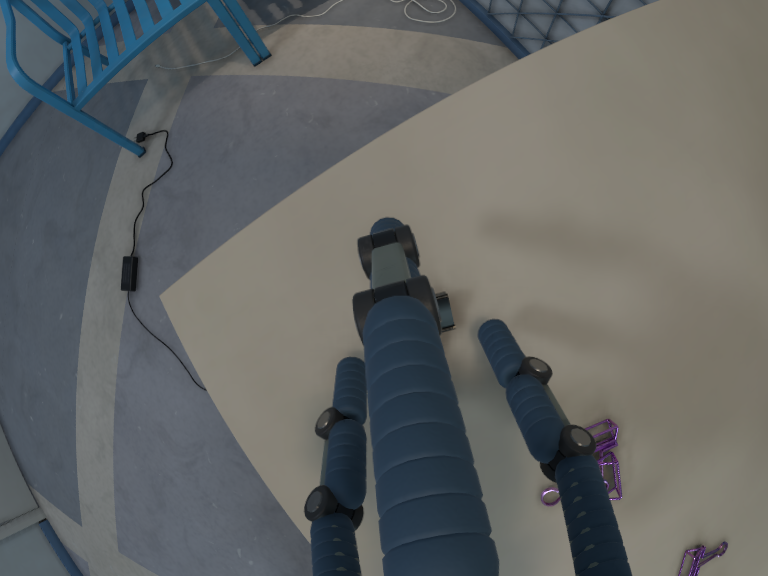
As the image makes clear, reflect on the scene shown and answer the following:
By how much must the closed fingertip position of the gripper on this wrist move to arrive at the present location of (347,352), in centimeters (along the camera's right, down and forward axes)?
(-3.5, 1.9, 5.1)

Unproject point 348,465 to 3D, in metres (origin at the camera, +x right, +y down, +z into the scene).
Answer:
(-0.013, 0.066, 0.134)

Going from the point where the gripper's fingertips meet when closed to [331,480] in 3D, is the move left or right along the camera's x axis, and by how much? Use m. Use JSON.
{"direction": "left", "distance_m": 0.033}

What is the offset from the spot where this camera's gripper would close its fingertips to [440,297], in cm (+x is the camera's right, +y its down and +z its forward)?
(1.6, -1.4, 2.9)

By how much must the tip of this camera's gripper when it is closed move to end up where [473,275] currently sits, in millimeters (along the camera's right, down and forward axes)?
(38, -26, 46)

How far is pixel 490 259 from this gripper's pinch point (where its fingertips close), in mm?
75

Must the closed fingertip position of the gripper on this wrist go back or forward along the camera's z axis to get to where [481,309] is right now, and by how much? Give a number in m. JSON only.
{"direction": "forward", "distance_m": 0.044}

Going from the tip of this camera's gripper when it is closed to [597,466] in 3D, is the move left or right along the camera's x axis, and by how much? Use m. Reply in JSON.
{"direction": "right", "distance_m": 0.057}

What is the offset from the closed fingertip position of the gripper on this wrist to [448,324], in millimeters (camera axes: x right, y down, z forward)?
(22, 2, 38)

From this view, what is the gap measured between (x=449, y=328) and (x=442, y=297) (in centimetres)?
1.9

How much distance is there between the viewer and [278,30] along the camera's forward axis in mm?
1061

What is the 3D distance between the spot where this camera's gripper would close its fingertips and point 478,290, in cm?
6.3

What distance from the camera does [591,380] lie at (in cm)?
20.9

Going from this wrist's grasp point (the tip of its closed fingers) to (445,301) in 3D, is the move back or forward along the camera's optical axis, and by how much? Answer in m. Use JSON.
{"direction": "forward", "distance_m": 0.030}

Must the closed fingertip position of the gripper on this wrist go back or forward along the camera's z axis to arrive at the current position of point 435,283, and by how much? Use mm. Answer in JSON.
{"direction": "forward", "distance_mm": 48}

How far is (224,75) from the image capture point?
107.1cm

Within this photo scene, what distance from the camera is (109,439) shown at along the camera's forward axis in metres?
1.051

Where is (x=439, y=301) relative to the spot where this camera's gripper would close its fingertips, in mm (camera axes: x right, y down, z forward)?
(16, -11, 30)
